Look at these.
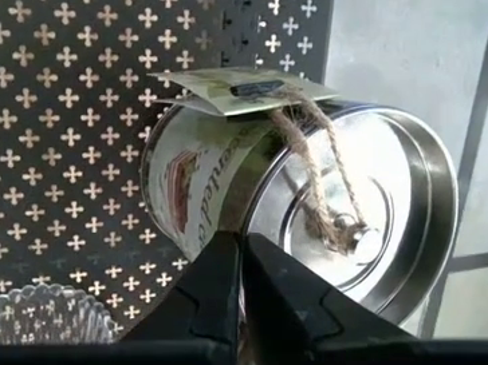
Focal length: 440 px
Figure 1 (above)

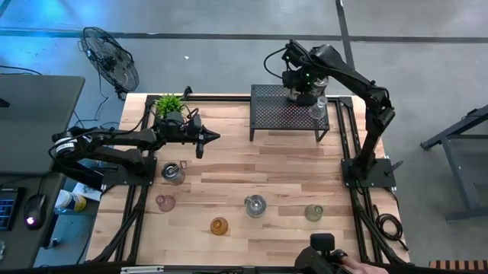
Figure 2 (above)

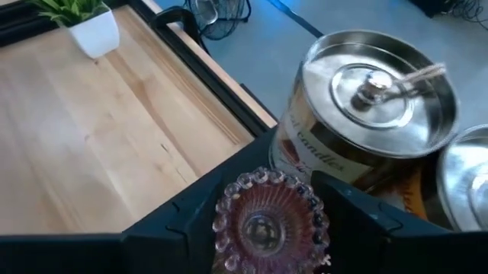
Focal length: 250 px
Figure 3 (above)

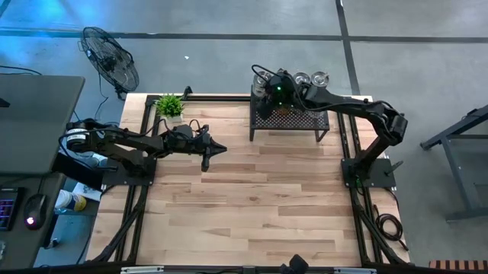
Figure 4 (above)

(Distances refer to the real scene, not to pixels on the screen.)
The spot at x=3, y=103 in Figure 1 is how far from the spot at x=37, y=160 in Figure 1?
27 mm
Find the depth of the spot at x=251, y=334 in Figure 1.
91 mm
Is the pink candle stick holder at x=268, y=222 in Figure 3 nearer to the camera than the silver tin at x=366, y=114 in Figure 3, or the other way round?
the pink candle stick holder
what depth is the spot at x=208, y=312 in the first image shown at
65 mm
